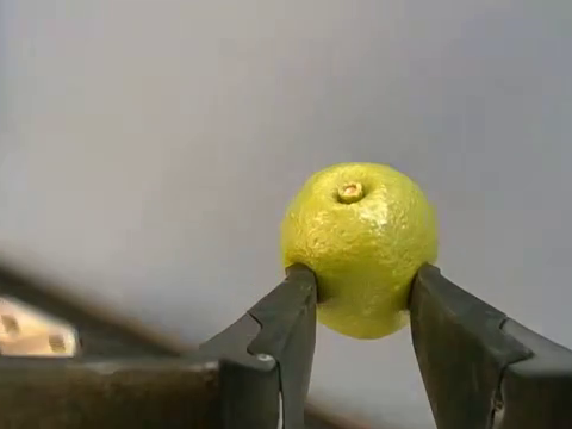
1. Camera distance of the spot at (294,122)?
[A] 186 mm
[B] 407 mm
A
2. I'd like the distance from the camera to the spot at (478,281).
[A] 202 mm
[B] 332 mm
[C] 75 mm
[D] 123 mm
A
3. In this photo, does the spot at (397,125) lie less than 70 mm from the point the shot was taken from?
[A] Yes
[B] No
B
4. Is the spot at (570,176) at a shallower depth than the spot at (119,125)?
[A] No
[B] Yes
B
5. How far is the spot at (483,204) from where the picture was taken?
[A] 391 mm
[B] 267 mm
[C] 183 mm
C
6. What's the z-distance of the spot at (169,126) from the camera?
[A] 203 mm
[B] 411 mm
A
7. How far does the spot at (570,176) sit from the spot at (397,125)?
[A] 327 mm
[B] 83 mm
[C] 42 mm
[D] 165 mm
B
